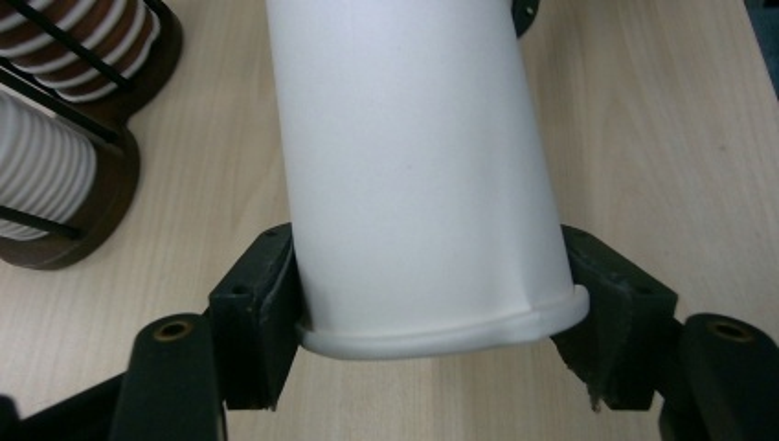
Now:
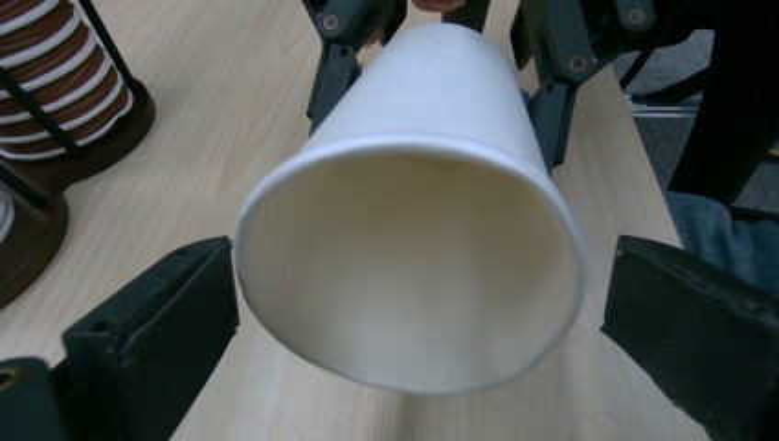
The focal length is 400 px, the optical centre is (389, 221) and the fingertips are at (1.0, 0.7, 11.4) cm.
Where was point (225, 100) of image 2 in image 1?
[244, 2]
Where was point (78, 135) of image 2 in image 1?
[122, 67]
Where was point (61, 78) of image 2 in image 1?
[90, 11]
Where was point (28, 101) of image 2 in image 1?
[70, 41]
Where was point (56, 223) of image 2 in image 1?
[129, 154]
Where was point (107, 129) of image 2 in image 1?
[145, 56]
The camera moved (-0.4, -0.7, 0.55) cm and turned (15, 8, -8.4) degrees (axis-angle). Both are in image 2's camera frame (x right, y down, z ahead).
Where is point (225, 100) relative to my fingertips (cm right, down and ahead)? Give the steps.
In image 1: (244, 2)
Lens distortion: small
Without the rotation = (244, 2) rotated by (-15, -8, 8.4) degrees = (222, 95)
Disparity in y = 95 − 100 = -5 px, too small to triangulate
Depth by eye ≈ 29.5 cm
Right of the camera = (x − centre x) × depth ÷ focal length = (225 − 389) × 29.5 ÷ 400 = -12.1 cm
Down from the camera = (y − centre y) × depth ÷ focal length = (100 − 221) × 29.5 ÷ 400 = -8.9 cm
From the fingertips = (right, down, depth) − fingertips = (-12.1, -8.9, 29.5) − (1.0, 0.7, 11.4) = (-13.1, -9.6, 18.1) cm
Between the fingers? no
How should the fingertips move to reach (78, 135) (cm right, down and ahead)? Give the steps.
In image 1: (122, 67)
Lens distortion: small
Without the rotation = (122, 67) rotated by (-15, -8, 8.4) degrees = (78, 128)
Disparity in y = 128 − 135 = -7 px, too small to triangulate
Depth by eye ≈ 24.3 cm
Right of the camera ≈ -19.1 cm
Down from the camera ≈ -5.3 cm
From the fingertips = (right, down, depth) − fingertips = (-19.1, -5.3, 24.3) − (1.0, 0.7, 11.4) = (-20.1, -6.0, 12.9) cm
Between the fingers? no
